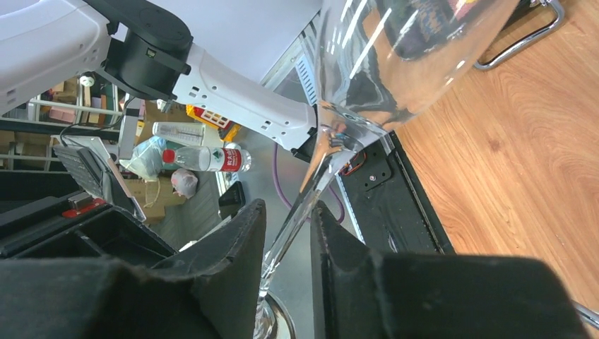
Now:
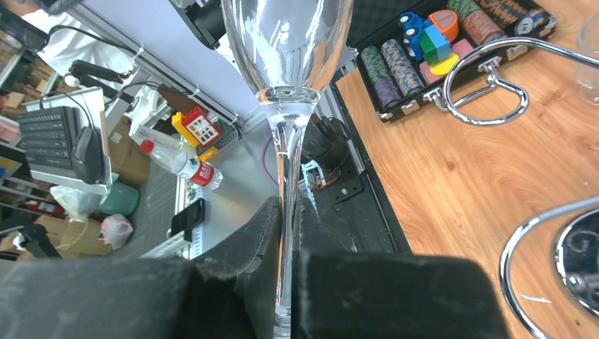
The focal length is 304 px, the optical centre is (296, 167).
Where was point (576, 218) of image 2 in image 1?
out of view
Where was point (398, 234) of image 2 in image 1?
[436, 226]
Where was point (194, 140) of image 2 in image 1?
[213, 125]
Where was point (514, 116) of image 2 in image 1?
[585, 70]
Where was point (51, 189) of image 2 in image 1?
[120, 161]
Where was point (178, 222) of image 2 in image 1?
[224, 203]
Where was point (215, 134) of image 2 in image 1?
hidden
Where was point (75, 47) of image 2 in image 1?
hidden
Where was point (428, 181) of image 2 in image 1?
[467, 165]
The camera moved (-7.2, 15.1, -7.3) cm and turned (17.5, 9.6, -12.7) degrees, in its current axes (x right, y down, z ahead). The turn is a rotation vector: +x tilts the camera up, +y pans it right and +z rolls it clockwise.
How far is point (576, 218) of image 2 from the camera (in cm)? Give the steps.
Same point in image 1: out of view, so can't triangulate
Depth ≈ 36.1 cm
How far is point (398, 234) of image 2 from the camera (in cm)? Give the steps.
Same point in image 1: (436, 226)
Lens distortion: small
Without the rotation = (436, 226) rotated by (-17.5, -9.6, 12.7) degrees = (364, 352)
Shift in y = 352 - 234 = 118 px
Pixels from centre = 352 - 167 = 185 px
Depth = (focal length · move down - pixels from centre · move ahead) / shift = (304 · 15.1 - 185 · (-7.3)) / 118 = (4590.4 - (-1350.5)) / 118 = 5940.9 / 118 = 50.3 cm
